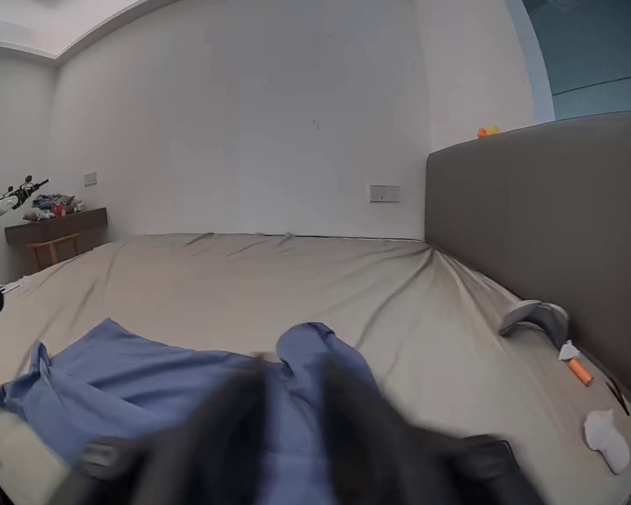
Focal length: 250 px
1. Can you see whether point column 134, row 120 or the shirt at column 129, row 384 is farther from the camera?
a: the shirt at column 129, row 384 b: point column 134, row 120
b
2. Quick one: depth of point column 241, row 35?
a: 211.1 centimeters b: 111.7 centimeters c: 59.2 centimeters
b
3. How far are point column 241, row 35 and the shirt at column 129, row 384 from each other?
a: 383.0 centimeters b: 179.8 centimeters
b
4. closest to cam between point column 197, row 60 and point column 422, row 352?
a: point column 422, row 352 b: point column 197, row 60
a
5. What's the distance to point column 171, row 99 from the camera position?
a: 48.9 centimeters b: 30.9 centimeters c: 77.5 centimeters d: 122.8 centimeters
d
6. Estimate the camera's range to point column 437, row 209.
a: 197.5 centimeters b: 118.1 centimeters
b
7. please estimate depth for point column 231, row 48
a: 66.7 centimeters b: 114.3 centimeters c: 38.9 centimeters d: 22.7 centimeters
b
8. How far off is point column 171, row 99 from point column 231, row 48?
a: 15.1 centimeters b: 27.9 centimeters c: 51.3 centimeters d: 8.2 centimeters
c
